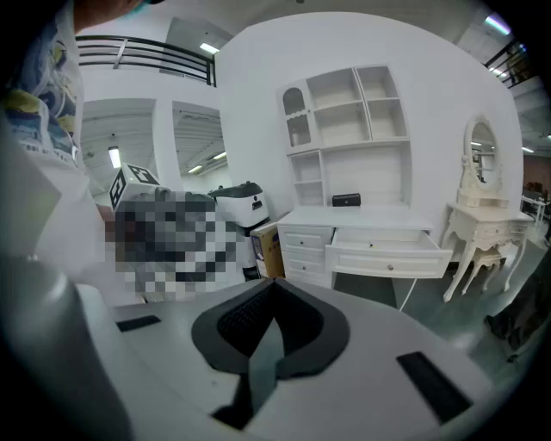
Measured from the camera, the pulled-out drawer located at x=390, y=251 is 0.428m away.
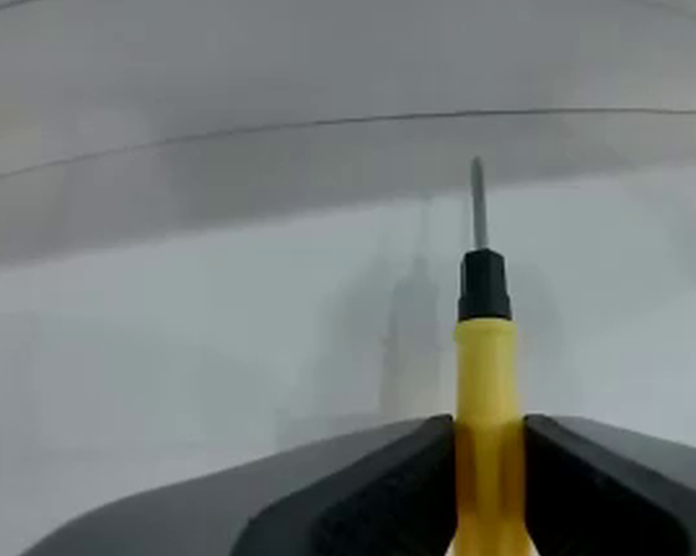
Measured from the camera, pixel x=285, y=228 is 0.156m away.
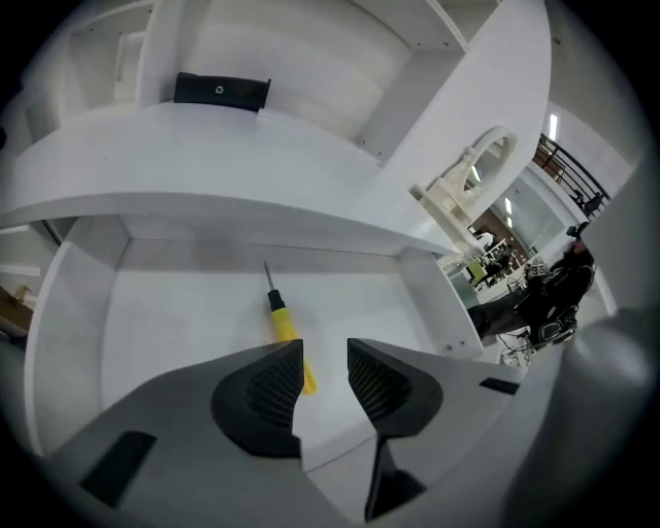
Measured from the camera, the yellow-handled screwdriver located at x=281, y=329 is 0.150m away.
